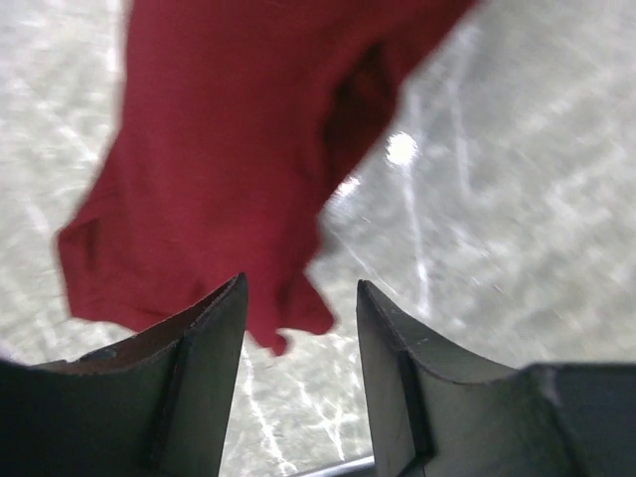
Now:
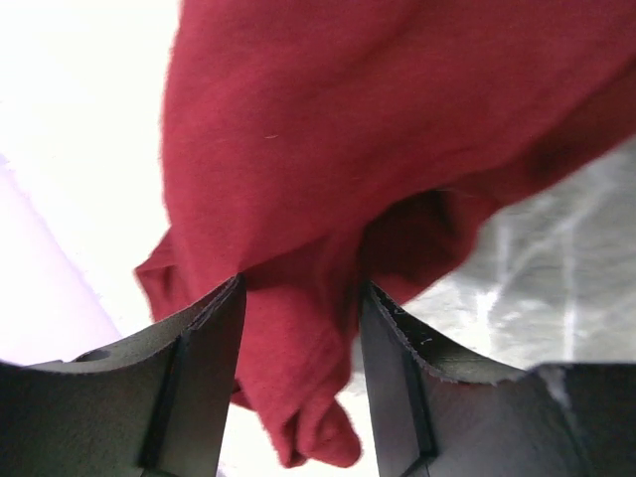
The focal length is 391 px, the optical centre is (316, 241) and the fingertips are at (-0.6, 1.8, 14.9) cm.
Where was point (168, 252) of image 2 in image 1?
[96, 207]
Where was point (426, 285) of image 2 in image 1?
[365, 150]
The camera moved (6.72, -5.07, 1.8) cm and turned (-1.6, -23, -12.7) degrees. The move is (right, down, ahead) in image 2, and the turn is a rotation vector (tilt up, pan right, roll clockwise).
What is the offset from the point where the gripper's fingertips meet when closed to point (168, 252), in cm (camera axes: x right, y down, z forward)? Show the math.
In image 1: (96, 207)
Lens distortion: small
Without the rotation = (96, 207) rotated by (1.6, 23, 12.7) degrees = (283, 175)
Disparity in x = 283 - 168 = 115 px
Pixels from centre = 283 - 316 = -33 px
Depth = (focal length × move right - pixels from centre × move ahead) / disparity = (391 × 6.72 - (-33) × 1.8) / 115 = (2627.52 - (-59.4)) / 115 = 2686.92 / 115 = 23.4 cm
Right of the camera = (x - centre x) × depth / focal length = (168 - 316) × 23.4 / 391 = -8.9 cm
Down from the camera = (y - centre y) × depth / focal length = (252 - 241) × 23.4 / 391 = 0.7 cm
Offset = (right, down, depth) - fingertips = (-8.9, 0.7, 23.4) - (-0.6, 1.8, 14.9) = (-8.3, -1.1, 8.5) cm
Between the fingers? no
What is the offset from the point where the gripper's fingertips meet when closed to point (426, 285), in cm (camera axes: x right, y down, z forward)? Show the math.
In image 1: (365, 150)
Lens distortion: small
Without the rotation = (365, 150) rotated by (1.6, 23, 12.7) degrees = (568, 157)
Disparity in x = 568 - 426 = 142 px
Pixels from centre = 568 - 316 = 252 px
Depth = (focal length × move right - pixels from centre × move ahead) / disparity = (391 × 6.72 - 252 × 1.8) / 142 = (2627.52 - 453.6) / 142 = 2173.92 / 142 = 15.3 cm
Right of the camera = (x - centre x) × depth / focal length = (426 - 316) × 15.3 / 391 = 4.3 cm
Down from the camera = (y - centre y) × depth / focal length = (285 - 241) × 15.3 / 391 = 1.7 cm
Offset = (right, down, depth) - fingertips = (4.3, 1.7, 15.3) - (-0.6, 1.8, 14.9) = (4.9, -0.1, 0.4) cm
Between the fingers? maybe
